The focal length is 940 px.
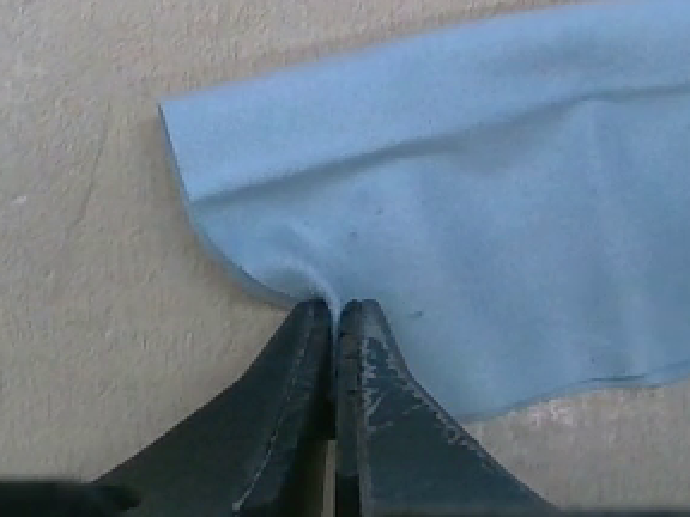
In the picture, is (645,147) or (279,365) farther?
(645,147)

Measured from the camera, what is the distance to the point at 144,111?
5.75 inches

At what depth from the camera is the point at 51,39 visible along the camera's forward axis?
5.61 inches

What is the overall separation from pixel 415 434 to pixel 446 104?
0.070 metres

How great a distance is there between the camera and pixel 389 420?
99mm

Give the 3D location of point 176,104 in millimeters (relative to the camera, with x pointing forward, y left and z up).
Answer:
(144, 26, 24)

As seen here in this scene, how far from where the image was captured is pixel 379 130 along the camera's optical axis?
14.8 cm

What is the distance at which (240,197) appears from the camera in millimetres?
148

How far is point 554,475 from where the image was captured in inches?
6.54

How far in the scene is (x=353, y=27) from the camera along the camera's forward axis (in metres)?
0.150

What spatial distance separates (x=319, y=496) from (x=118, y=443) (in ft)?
0.169

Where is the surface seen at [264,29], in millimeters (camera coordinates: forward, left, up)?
(147, 13, 37)

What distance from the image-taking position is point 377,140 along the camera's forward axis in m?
0.149

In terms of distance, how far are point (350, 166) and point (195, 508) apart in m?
0.083

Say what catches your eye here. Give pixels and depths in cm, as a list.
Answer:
- blue cloth (569, 183): 15.8 cm

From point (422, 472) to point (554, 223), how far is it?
82 mm

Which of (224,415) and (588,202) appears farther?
(588,202)

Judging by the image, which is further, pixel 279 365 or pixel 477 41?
pixel 477 41
